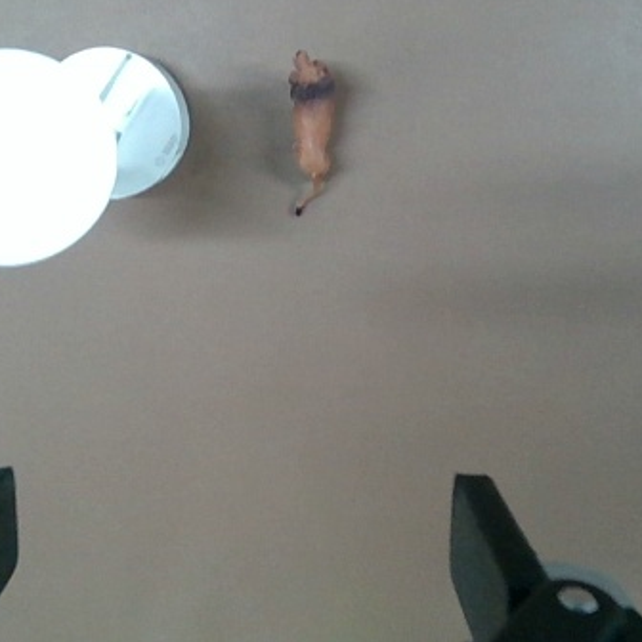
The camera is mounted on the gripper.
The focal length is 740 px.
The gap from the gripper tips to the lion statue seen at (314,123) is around 412 millimeters.
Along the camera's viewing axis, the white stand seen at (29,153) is 397 millimeters out.
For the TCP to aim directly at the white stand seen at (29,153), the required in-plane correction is 125 millimeters left and 86 millimeters up.
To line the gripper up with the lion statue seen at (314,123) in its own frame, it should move 34 millimeters right and 112 millimeters up.
